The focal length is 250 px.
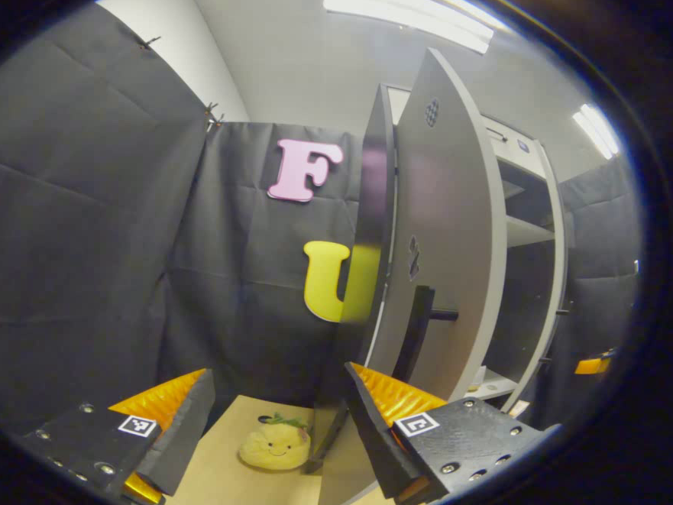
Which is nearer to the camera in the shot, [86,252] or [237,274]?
[86,252]

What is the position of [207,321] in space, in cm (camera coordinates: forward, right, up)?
(89.4, -53.4, -34.1)

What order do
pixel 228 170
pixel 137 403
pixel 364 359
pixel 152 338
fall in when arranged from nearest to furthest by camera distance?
pixel 137 403 < pixel 364 359 < pixel 152 338 < pixel 228 170

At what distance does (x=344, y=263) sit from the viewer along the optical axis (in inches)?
41.40

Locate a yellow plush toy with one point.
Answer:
(276, 443)

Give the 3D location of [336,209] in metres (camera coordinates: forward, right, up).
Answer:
(1.105, 0.005, 0.221)

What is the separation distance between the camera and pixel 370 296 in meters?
0.46

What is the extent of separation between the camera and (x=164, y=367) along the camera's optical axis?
768mm

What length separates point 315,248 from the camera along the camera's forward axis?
1.04 m

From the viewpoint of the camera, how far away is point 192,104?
2.903 feet

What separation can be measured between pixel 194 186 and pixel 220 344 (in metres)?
0.85

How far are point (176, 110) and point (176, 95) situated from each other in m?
0.10

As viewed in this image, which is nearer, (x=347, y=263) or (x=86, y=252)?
(x=86, y=252)

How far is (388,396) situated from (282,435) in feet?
2.19

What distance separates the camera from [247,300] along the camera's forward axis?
966mm

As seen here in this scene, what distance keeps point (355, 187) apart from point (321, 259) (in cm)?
43.0

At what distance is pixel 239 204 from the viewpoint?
3.366ft

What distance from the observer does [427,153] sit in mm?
352
